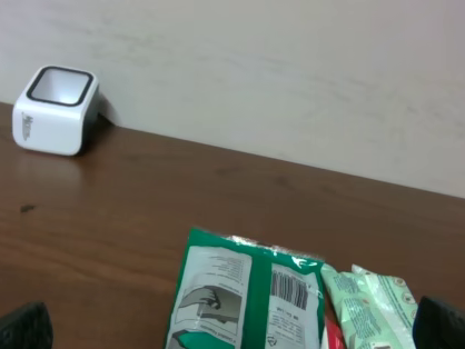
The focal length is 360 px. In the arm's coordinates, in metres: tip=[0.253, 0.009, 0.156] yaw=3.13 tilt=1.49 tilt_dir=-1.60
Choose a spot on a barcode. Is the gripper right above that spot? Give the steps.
Barcode: at (288, 291)
Where the gripper would land: below the picture
Offset right in the picture ≈ 0.081 m
Offset up in the picture ≈ 0.177 m
Picture right, in the arm's axes = (cos(yaw), sin(yaw)) = (cos(3.13), sin(3.13)) = (-1.000, 0.012)
Picture up, in the arm's axes = (-sin(yaw), cos(yaw)) = (-0.012, -1.000)
Move = offset right · picture right + offset up · picture up = 0.081 · (-1.000, 0.012) + 0.177 · (-0.012, -1.000) = (-0.083, -0.176) m
Target = tip + move = (0.253, 0.009) + (-0.083, -0.176) = (0.170, -0.167) m
Distance to move = √((-0.083)² + (-0.176)²) = 0.195 m
Lined up (within 0.02 m)? 0.195 ≥ 0.02, so no
